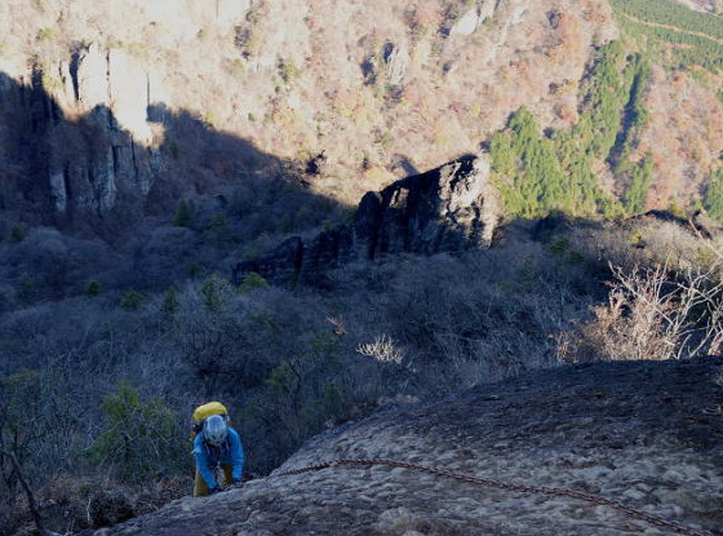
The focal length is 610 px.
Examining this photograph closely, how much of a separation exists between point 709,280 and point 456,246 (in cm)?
1181

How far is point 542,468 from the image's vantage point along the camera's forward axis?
4129 millimetres

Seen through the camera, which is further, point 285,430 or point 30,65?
point 30,65

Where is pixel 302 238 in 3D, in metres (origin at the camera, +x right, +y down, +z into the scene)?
(-3.00, -1.52, 31.40)

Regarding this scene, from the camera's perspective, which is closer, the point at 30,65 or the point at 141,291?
the point at 141,291

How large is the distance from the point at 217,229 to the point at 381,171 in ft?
83.1

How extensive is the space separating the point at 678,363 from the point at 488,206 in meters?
22.8

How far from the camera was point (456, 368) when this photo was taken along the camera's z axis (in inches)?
561

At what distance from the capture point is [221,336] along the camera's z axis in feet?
65.6

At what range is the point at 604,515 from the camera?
3.36m

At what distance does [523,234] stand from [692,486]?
30953 mm

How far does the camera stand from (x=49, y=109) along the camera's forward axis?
49.1m

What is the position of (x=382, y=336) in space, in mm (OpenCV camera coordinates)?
(641, 2036, 17957)

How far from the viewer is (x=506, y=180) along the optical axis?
64933mm

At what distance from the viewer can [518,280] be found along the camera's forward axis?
20.5 meters

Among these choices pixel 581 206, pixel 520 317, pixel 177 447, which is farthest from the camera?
pixel 581 206

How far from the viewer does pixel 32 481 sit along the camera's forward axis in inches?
348

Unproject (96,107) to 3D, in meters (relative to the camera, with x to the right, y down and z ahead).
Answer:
(-21.01, -12.69, 49.54)

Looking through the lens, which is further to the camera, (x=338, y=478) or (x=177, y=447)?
(x=177, y=447)

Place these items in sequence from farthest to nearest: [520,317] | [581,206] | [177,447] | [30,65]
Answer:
[581,206] → [30,65] → [520,317] → [177,447]

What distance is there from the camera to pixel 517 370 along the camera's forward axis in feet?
43.1

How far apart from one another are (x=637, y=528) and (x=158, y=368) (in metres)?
16.0

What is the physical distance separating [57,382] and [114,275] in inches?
965
